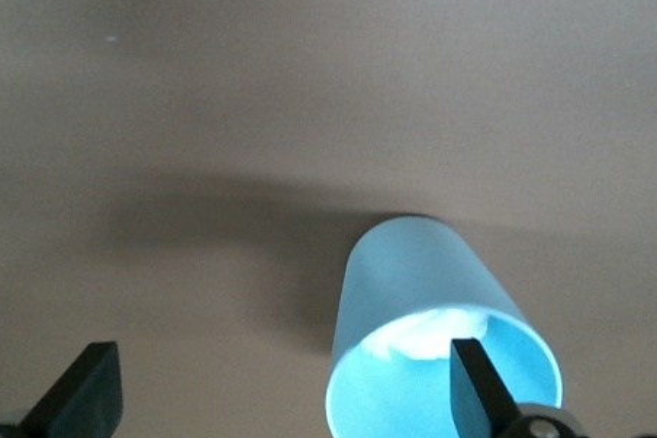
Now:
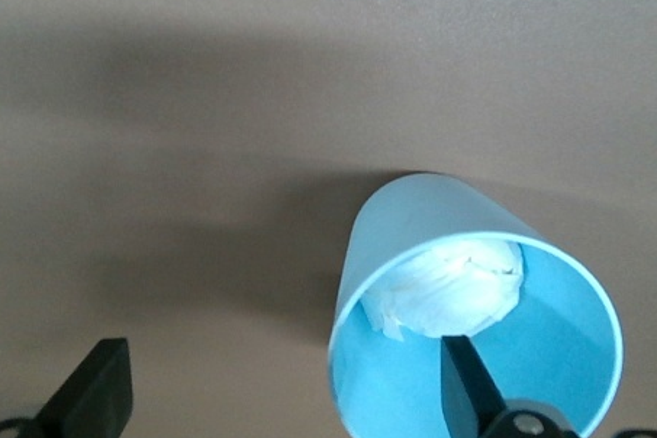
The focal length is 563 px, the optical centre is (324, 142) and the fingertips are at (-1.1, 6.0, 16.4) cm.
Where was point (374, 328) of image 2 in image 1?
[366, 352]
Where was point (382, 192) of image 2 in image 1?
[375, 232]
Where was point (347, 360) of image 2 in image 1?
[344, 388]
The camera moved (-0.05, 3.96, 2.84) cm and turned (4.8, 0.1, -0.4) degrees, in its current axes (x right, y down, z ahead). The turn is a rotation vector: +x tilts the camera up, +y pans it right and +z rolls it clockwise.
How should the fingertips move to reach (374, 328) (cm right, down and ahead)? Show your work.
Same point in image 1: (366, 352)
Lens distortion: small
Without the rotation = (366, 352) rotated by (-4.8, -0.1, 0.4) degrees = (365, 408)
Parallax in y = 408 - 328 = 80 px
Pixels from centre = 408 - 142 = 266 px
Depth = (focal length × move down - pixels from centre × move ahead) / parallax = (563 × 3.96 - 266 × 2.84) / 80 = (2229.48 - 755.44) / 80 = 1474.04 / 80 = 18.4 cm
Right of the camera = (x - centre x) × depth / focal length = (374 - 324) × 18.4 / 563 = 1.6 cm
Down from the camera = (y - centre y) × depth / focal length = (328 - 142) × 18.4 / 563 = 6.1 cm
From the fingertips = (right, down, depth) - fingertips = (1.6, 6.1, 18.4) - (-1.1, 6.0, 16.4) = (2.7, 0.1, 2.0) cm
Between the fingers? no
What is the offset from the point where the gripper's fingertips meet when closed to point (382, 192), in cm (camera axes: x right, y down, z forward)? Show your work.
Same point in image 1: (375, 232)
Lens distortion: small
Without the rotation = (375, 232) rotated by (-4.8, -0.1, 0.4) degrees = (374, 281)
Parallax in y = 281 - 192 = 89 px
Pixels from centre = 281 - 142 = 139 px
Depth = (focal length × move down - pixels from centre × move ahead) / parallax = (563 × 3.96 - 139 × 2.84) / 89 = (2229.48 - 394.76) / 89 = 1834.72 / 89 = 20.6 cm
Right of the camera = (x - centre x) × depth / focal length = (382 - 324) × 20.6 / 563 = 2.1 cm
Down from the camera = (y - centre y) × depth / focal length = (192 - 142) × 20.6 / 563 = 1.8 cm
From the fingertips = (right, down, depth) - fingertips = (2.1, 1.8, 20.6) - (-1.1, 6.0, 16.4) = (3.2, -4.2, 4.2) cm
Between the fingers? no
